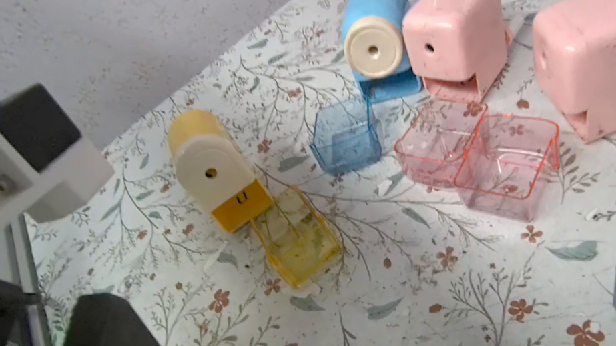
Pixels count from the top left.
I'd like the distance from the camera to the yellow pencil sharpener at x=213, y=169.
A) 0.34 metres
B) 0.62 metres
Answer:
A
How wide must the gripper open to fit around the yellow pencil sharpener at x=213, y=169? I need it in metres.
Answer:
0.05 metres
